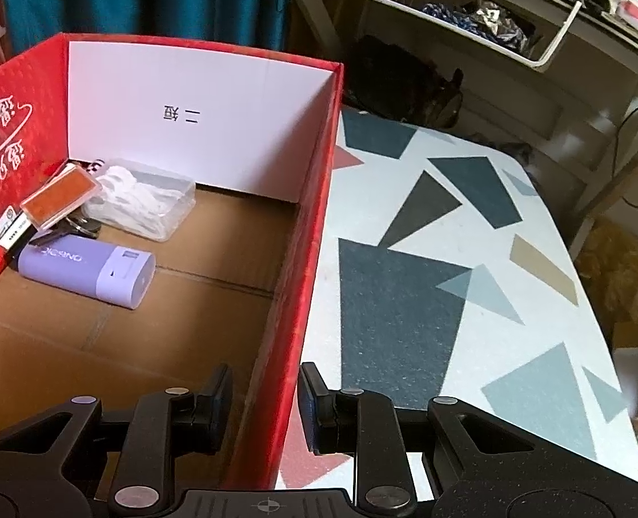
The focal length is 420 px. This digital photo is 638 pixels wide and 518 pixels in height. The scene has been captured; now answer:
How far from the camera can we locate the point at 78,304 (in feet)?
0.765

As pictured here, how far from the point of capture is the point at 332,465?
8.05 inches

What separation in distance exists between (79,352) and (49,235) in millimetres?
80

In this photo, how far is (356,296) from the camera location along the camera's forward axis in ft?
0.987

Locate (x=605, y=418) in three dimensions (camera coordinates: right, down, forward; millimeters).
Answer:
(237, 123, 271)

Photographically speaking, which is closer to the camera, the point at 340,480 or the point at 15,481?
the point at 15,481

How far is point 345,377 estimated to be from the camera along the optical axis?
25.1 cm

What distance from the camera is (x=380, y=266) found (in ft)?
1.080

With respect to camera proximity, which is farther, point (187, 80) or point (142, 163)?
point (142, 163)

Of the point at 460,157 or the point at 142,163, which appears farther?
the point at 460,157

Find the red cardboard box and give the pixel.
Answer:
[312, 227]

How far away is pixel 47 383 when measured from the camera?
192mm

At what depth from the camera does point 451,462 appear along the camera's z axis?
7.0 centimetres

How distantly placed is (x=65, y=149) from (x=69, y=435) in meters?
0.328

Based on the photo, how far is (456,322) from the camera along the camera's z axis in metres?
0.305

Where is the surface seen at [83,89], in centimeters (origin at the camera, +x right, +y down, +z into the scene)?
(-18.3, -13.8, 28.5)

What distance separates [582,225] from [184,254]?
2.896 ft

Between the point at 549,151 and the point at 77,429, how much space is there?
118.2cm
